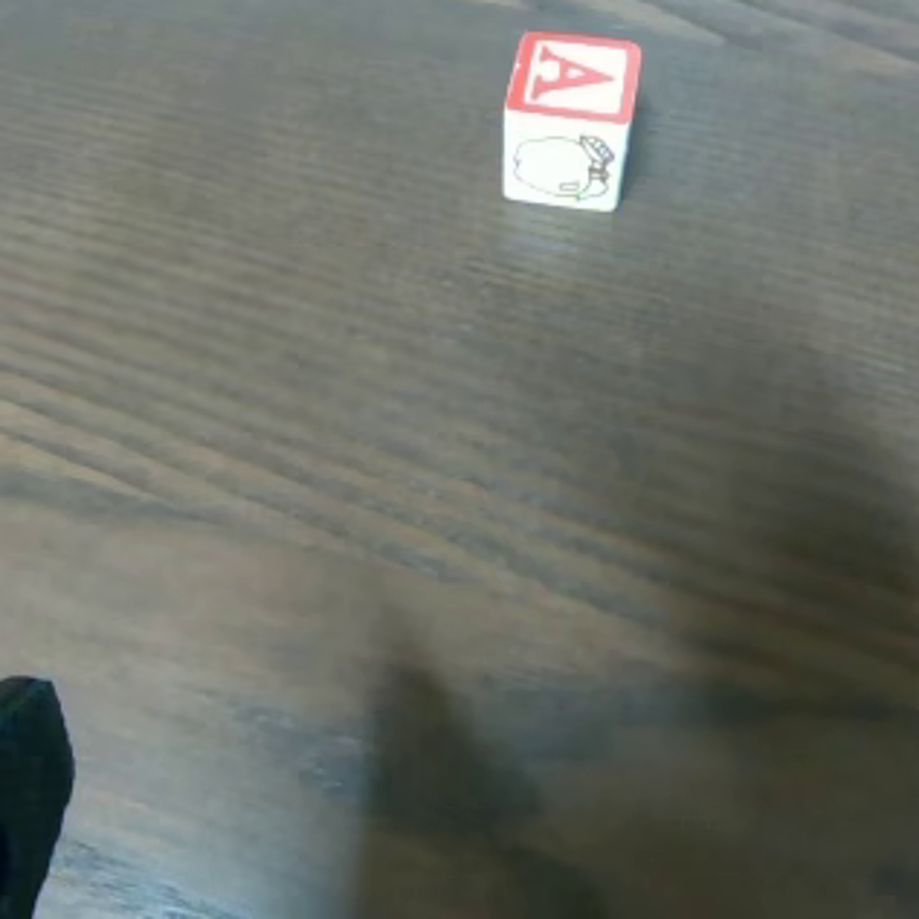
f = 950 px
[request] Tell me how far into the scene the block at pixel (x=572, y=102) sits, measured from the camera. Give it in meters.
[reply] Somewhere near 0.224 m.
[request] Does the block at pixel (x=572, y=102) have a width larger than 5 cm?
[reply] No
